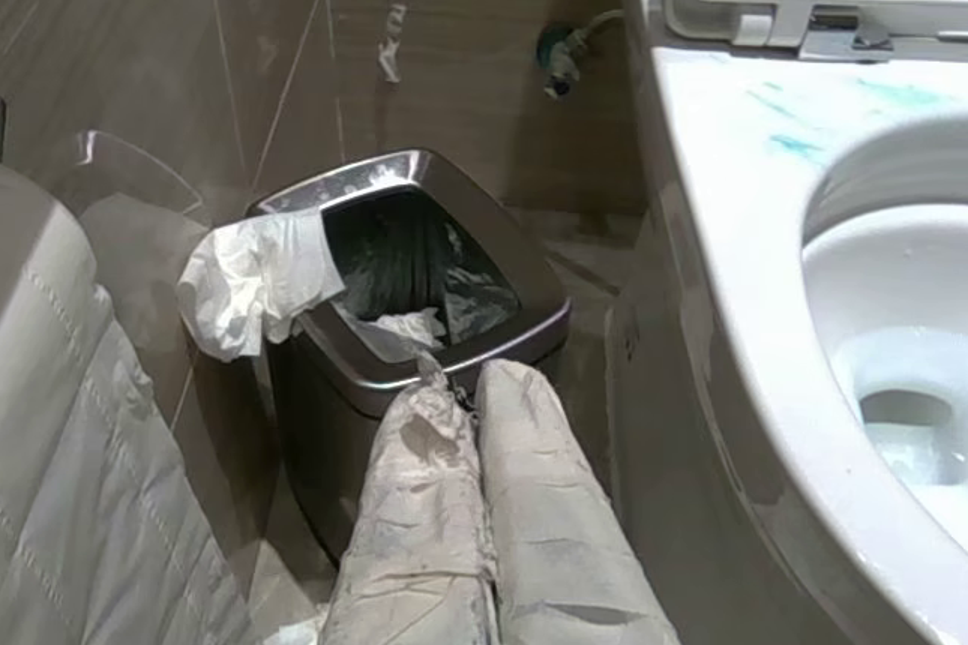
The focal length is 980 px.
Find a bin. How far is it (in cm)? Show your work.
Location: (431, 248)
Edges: (273, 401), (499, 206)
Size in the image = sqrt((499 - 273)**2 + (401 - 206)**2) = 298 px
Real size ~ 22.4 cm
Depth = focal length * real size / size in the image = 980 * 22.4 / 298 = 73.7 cm
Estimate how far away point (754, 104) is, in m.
0.585
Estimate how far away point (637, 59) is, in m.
0.652
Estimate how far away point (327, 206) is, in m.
0.739
